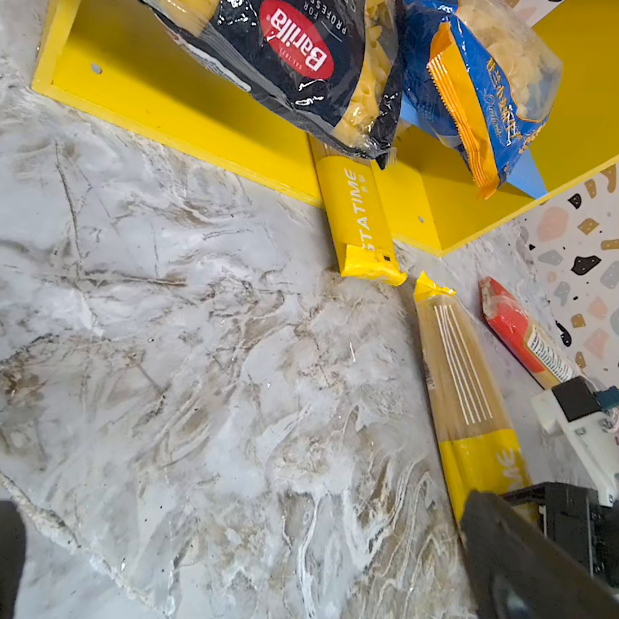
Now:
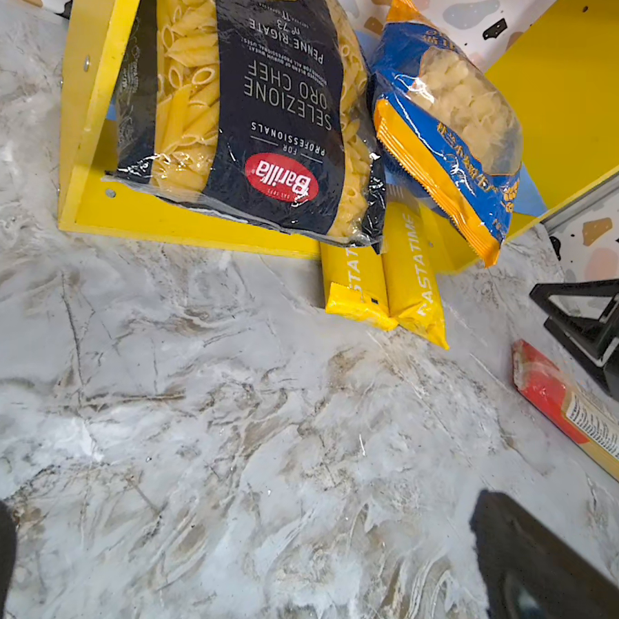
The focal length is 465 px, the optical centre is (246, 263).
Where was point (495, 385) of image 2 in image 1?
[465, 315]
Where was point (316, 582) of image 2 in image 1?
[313, 472]
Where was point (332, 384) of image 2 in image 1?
[325, 294]
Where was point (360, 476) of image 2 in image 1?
[351, 380]
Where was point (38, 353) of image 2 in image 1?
[32, 219]
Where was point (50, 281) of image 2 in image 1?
[43, 148]
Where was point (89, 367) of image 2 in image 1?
[88, 242]
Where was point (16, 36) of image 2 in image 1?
out of view
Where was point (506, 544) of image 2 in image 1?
on the gripper
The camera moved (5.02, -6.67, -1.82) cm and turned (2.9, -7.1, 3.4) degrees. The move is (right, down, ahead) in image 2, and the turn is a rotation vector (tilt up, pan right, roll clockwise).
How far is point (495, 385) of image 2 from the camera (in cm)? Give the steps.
Same point in image 1: (465, 315)
Lens distortion: small, but non-square pixels can throw off triangulation
Depth ≈ 56.5 cm
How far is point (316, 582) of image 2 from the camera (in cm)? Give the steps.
Same point in image 1: (313, 472)
Lens distortion: small, but non-square pixels can throw off triangulation
Depth ≈ 36.1 cm
